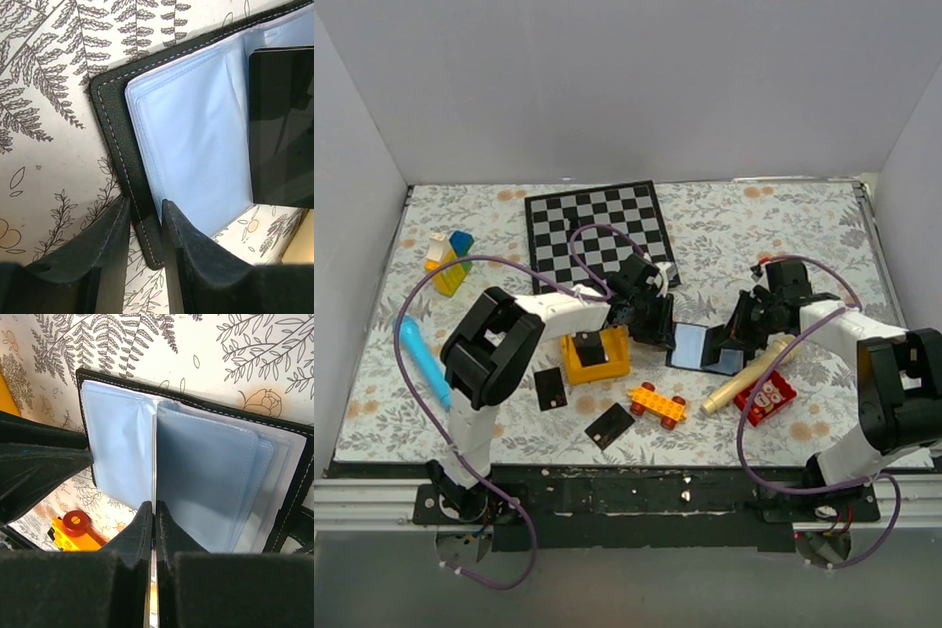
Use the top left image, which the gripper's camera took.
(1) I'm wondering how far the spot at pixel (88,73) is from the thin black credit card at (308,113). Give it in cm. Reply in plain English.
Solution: The distance of the thin black credit card at (308,113) from the spot at pixel (88,73) is about 10.1 cm.
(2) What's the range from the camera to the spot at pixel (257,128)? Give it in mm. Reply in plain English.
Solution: Along the camera's viewing axis, the spot at pixel (257,128) is 168 mm out.
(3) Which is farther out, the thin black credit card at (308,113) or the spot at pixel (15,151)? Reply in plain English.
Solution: Looking at the thin black credit card at (308,113) and the spot at pixel (15,151), the one further back is the thin black credit card at (308,113).
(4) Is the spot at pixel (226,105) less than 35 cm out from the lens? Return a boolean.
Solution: true
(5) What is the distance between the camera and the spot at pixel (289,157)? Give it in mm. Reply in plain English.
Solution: The distance from the camera to the spot at pixel (289,157) is 169 mm.
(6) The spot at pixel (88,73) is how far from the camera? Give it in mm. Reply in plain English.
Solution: The spot at pixel (88,73) sits 123 mm from the camera.
